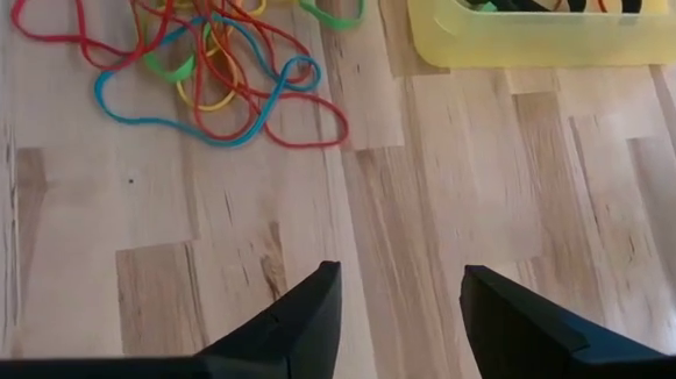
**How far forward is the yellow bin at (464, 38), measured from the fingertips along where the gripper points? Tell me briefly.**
154 mm in the pointing direction.

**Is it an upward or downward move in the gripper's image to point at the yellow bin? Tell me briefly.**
Up, in the camera frame.

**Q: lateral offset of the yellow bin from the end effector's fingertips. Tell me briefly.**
Around 46 mm right.

